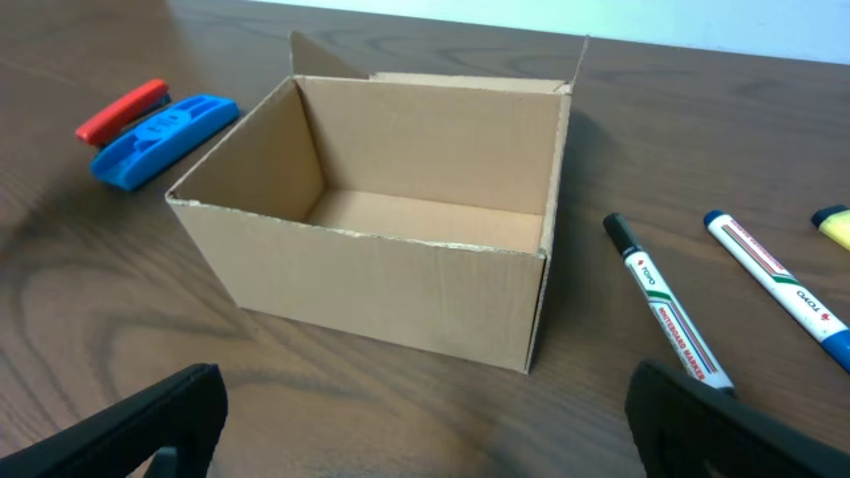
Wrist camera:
> Which vertical rule-of-thirds line is the yellow highlighter at column 830, row 219 nearer to: right or left?
Right
> One statement says the yellow highlighter at column 830, row 219 is right of the image centre; another says it is left. Which should be rejected, the second or the first?
The second
